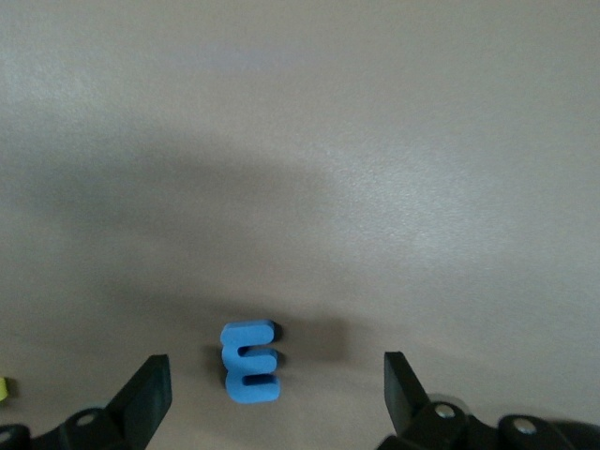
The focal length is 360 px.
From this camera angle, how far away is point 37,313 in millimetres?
162

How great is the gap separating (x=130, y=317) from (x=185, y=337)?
2.6 centimetres

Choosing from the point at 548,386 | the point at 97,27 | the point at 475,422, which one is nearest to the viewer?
the point at 475,422

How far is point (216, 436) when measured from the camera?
173 mm

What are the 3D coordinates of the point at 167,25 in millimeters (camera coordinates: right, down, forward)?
(-58, -87, 156)

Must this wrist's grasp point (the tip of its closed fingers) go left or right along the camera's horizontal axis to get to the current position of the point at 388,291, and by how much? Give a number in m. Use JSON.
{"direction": "right", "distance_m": 0.052}

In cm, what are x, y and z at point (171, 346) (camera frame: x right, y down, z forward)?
(-6.1, 5.6, 16.8)

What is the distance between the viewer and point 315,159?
165 millimetres

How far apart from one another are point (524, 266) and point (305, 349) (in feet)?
0.38

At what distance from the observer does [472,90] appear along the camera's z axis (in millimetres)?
167

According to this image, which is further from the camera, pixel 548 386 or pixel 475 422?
pixel 548 386

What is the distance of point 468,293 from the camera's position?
17.5cm

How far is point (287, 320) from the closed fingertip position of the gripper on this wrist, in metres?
0.02

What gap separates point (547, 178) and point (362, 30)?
4.42 inches

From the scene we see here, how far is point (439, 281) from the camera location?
0.570 ft

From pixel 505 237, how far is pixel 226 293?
0.14 meters

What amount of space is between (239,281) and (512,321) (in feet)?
0.44

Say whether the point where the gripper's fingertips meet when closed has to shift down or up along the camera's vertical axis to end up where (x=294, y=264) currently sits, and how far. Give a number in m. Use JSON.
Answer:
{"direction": "up", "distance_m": 0.042}

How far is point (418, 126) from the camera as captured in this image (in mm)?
167

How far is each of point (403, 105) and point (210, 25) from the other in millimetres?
93

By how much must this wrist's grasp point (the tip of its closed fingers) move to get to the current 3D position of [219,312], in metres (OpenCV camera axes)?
(-0.027, -0.020, 0.004)

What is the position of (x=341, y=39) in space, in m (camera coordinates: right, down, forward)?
(0.018, -0.083, 0.161)

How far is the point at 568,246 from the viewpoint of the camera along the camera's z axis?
0.18 meters

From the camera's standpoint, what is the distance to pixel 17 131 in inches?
6.13

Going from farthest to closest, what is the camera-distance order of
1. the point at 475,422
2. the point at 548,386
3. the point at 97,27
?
the point at 548,386, the point at 97,27, the point at 475,422

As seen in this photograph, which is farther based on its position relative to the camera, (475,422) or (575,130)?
(575,130)

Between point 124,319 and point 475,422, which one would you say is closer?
point 475,422
